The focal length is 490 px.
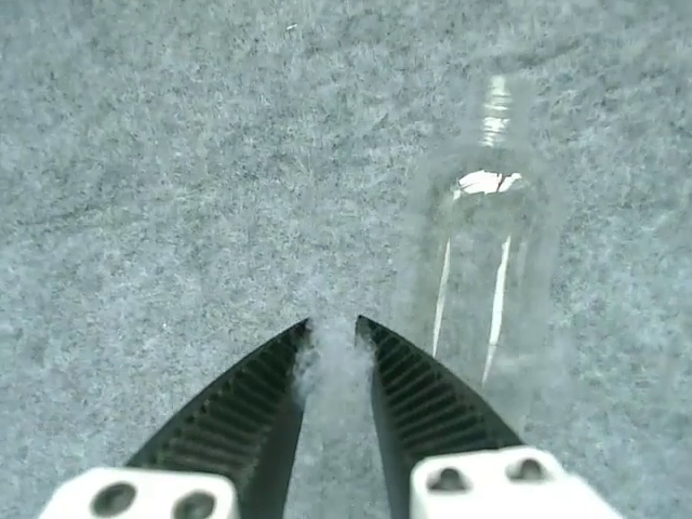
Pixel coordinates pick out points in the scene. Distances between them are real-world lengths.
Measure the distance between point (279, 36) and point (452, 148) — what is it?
0.223 feet

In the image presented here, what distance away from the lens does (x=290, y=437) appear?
10.6 cm

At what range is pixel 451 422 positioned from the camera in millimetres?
88

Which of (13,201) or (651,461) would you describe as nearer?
(651,461)

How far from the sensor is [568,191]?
0.499 ft

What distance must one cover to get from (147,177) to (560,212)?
0.14 m

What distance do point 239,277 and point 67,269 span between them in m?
0.07

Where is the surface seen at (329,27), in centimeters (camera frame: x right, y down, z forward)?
(-0.6, -7.5, 15.8)

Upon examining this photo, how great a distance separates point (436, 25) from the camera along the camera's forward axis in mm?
153

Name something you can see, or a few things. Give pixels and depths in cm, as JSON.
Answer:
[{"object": "bottle", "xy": [487, 249], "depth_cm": 15.8}]

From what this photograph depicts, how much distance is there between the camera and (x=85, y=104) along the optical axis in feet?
0.58

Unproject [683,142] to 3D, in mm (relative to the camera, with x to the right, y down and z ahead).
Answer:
(100, -35, 145)

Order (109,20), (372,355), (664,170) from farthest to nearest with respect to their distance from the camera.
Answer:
(109,20) → (664,170) → (372,355)

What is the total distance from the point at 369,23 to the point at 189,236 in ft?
0.31

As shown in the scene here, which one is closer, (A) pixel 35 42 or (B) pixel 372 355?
(B) pixel 372 355

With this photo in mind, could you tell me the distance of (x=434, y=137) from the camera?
0.514 ft

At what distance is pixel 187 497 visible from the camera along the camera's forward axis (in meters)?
0.07

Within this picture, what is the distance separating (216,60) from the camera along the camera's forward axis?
0.543 ft
